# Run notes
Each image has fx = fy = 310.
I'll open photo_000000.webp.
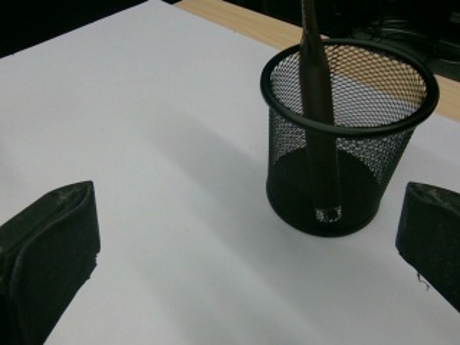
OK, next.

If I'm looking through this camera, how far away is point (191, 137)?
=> 293 millimeters.
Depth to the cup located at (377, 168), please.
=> 174 millimeters.
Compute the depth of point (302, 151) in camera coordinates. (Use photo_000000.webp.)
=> 177 millimeters.
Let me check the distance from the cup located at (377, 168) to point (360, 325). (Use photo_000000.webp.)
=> 90 millimeters.
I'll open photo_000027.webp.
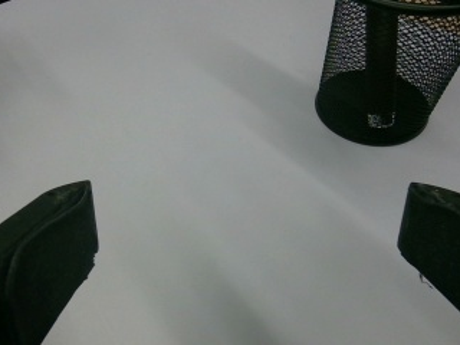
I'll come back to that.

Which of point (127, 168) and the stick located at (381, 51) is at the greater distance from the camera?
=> Point (127, 168).
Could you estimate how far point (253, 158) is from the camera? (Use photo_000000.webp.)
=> 269 millimeters.
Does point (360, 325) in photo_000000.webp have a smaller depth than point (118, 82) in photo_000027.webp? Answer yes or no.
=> Yes.
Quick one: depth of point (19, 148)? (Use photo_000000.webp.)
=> 302 millimeters.
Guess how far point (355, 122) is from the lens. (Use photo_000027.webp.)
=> 221 millimeters.
